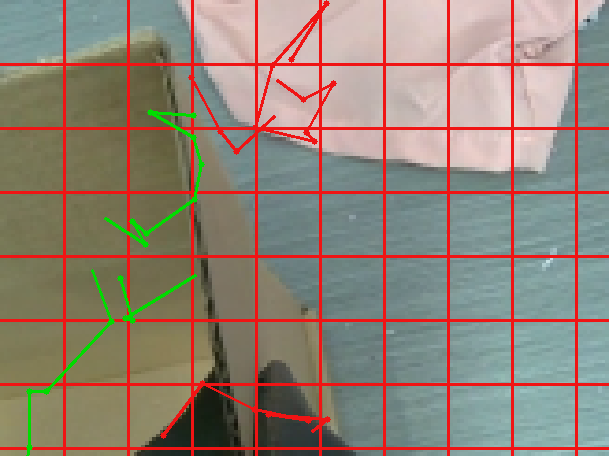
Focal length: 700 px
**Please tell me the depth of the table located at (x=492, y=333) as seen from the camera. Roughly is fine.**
I'd estimate 36 centimetres.

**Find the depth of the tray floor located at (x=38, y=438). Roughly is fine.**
Looks like 35 centimetres.

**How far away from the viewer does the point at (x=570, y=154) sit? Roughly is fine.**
I'd say 38 centimetres.

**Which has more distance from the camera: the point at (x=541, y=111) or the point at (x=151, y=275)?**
The point at (x=541, y=111), by depth.

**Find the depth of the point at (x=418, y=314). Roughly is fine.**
Around 36 centimetres.

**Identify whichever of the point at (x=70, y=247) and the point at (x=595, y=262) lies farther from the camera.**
It would be the point at (x=595, y=262).

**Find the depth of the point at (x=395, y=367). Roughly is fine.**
I'd say 35 centimetres.

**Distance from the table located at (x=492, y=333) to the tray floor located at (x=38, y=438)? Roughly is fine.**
24 centimetres

